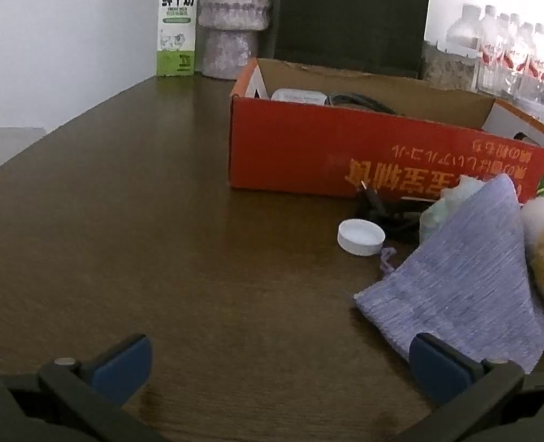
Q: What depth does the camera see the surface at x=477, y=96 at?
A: 47.3 centimetres
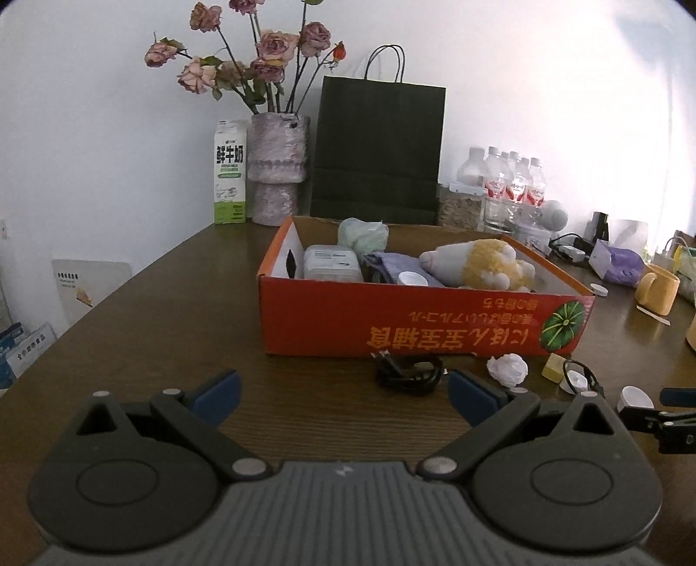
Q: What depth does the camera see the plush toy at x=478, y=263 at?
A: 32.0 centimetres
